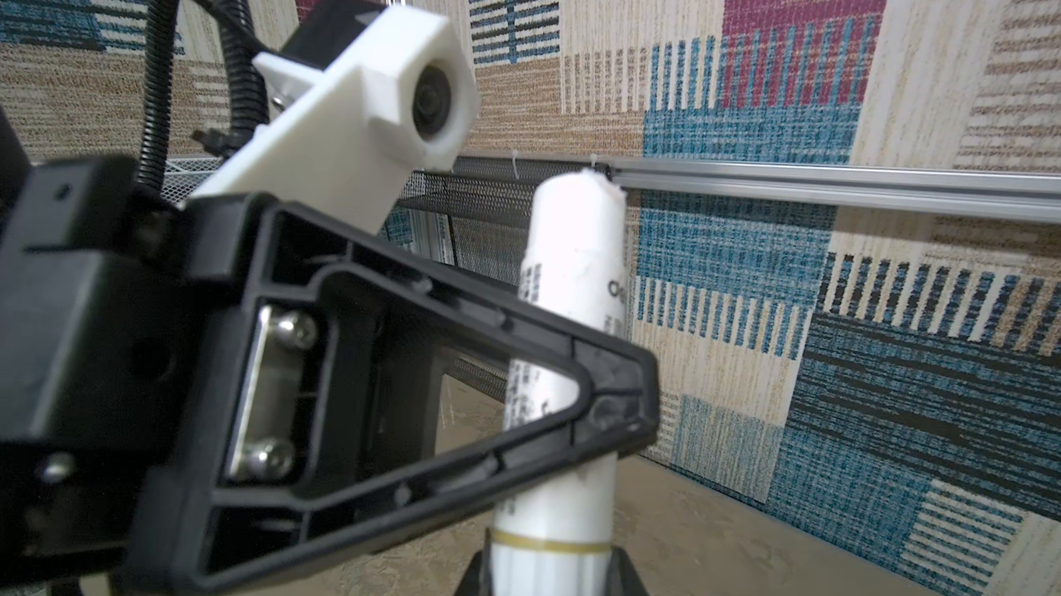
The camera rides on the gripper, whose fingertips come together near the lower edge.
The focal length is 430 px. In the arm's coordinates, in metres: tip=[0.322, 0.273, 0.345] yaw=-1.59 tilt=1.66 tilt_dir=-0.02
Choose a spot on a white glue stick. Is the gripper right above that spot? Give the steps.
White glue stick: at (553, 524)
Going straight down, the gripper lands at: (544, 579)
Error right in the picture ≈ 0.001 m
Error up in the picture ≈ -0.009 m (as if seen from straight overhead; perspective puts the point's pixel above the landing spot)
Picture right, in the arm's axes = (cos(yaw), sin(yaw)) = (cos(-1.59), sin(-1.59)) = (-0.019, -1.000)
Picture up, in the arm's axes = (-sin(yaw), cos(yaw)) = (1.000, -0.019)
Move = error right * picture right + error up * picture up = 0.001 * (-0.019, -1.000) + (-0.009) * (1.000, -0.019) = (-0.009, -0.001) m
New position = tip + move = (0.322, 0.273) + (-0.009, -0.001) = (0.313, 0.272) m
Distance to move = sqrt((-0.009)^2 + (-0.001)^2) = 0.009 m
Lined up (within 0.02 m)? 0.009 < 0.02, so yes
